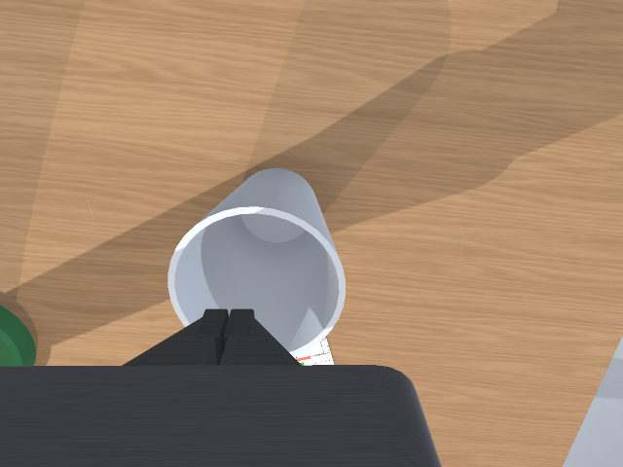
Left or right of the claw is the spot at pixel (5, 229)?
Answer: left
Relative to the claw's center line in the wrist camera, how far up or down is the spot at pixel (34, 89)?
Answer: up: 0.067 m
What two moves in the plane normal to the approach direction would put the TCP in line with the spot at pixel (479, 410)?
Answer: right: 0.174 m and down: 0.193 m
